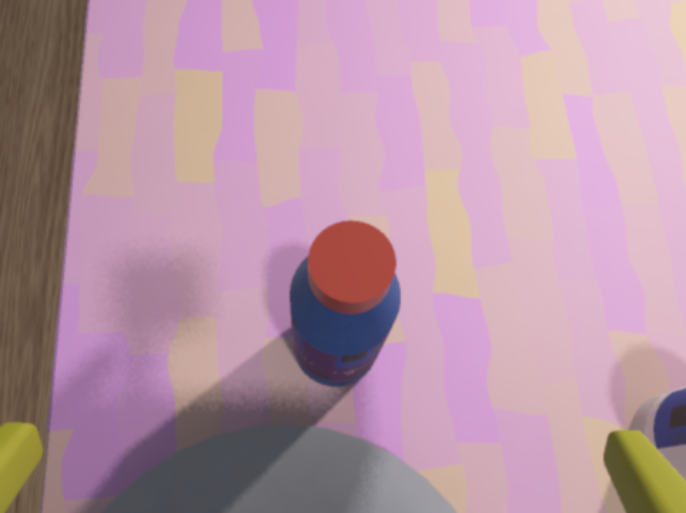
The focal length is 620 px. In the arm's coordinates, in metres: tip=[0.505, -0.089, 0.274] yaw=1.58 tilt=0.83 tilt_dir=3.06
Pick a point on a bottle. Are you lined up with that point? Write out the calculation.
Bottle: at (344, 302)
Where the gripper would land, going straight down: (311, 478)
Offset right in the image ≈ 0.007 m
Offset up in the image ≈ 0.052 m
Image right, in the arm's axes = (cos(yaw), sin(yaw)) = (cos(1.58), sin(1.58)) = (-0.009, 1.000)
Image up, in the arm's axes = (-sin(yaw), cos(yaw)) = (-1.000, -0.009)
Move = offset right × image right + offset up × image up = 0.007 × (-0.009, 1.000) + 0.052 × (-1.000, -0.009) = (-0.052, 0.007) m
Target = tip + move = (0.505, -0.089) + (-0.052, 0.007) = (0.453, -0.082) m
Distance to move = √((-0.052)² + 0.007²) = 0.052 m
Lined up (within 0.02 m)? 0.052 ≥ 0.02, so no
